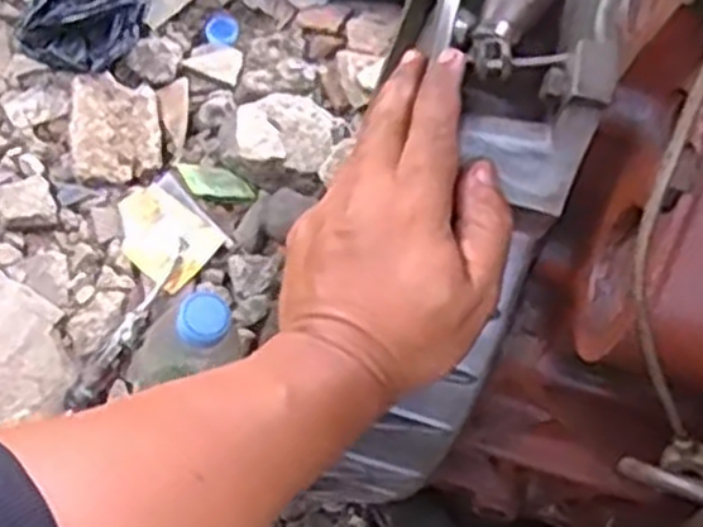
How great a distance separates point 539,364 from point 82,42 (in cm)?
63.9

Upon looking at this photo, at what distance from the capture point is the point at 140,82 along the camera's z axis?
3.067ft

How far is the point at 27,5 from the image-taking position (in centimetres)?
96.9

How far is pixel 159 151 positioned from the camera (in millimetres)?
914

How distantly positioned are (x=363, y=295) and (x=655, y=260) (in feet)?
0.363

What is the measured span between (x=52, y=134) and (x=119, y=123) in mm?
67

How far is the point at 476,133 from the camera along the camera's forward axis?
0.426 metres

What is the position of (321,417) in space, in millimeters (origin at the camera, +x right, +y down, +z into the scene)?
(-12, 55, 353)

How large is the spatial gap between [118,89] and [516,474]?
1.833 feet

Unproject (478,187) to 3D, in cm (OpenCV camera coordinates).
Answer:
(5.2, -3.2, 41.4)

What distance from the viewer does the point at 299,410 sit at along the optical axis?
1.129 feet

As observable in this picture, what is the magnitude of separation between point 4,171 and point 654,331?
672mm

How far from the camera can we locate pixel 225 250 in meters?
0.874

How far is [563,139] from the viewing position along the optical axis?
16.70 inches

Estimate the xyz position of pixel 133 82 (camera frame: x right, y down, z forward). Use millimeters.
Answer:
(-218, -181, 934)

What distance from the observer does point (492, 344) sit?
0.459m

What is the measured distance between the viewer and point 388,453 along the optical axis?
1.618 ft
